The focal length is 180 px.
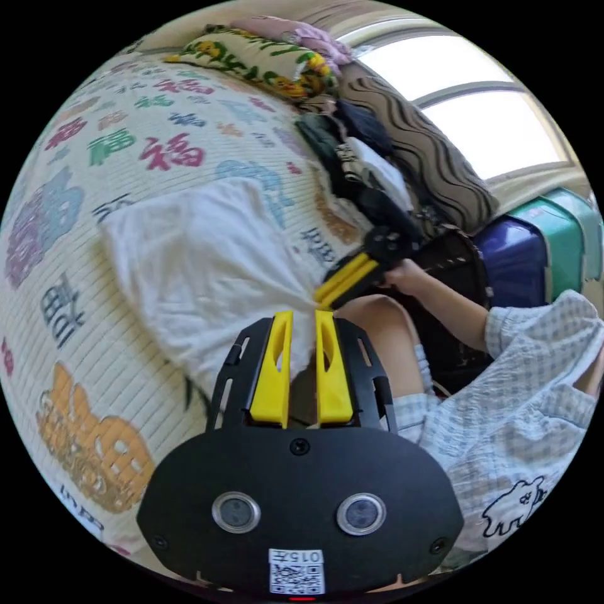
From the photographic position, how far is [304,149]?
452 millimetres

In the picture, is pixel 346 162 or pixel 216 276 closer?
pixel 216 276

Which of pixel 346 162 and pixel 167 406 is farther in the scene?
pixel 346 162

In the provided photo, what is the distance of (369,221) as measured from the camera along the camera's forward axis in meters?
0.503

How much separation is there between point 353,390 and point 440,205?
3.439 ft

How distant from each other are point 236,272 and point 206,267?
0.124ft

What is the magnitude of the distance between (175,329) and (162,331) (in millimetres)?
13

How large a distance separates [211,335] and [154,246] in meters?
0.117

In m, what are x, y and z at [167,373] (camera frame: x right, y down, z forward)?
(-0.131, 0.062, 0.131)

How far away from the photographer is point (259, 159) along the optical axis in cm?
28.4

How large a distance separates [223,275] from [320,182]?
422 millimetres

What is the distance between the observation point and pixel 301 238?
0.302 m

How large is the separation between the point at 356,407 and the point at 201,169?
1.086 feet

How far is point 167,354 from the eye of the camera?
0.135m

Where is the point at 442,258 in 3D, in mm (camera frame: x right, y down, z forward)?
(574, -206, 590)

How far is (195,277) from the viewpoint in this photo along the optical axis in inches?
6.68

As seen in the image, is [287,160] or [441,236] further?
[441,236]

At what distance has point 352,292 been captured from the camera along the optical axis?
0.242m

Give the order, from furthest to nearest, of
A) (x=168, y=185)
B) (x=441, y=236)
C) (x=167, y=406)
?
(x=441, y=236) → (x=168, y=185) → (x=167, y=406)

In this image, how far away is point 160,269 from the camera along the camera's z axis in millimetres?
144

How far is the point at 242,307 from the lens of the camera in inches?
7.93

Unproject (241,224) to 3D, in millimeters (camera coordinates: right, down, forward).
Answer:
(-89, -118, 222)

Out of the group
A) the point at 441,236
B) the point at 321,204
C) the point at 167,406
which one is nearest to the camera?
the point at 167,406
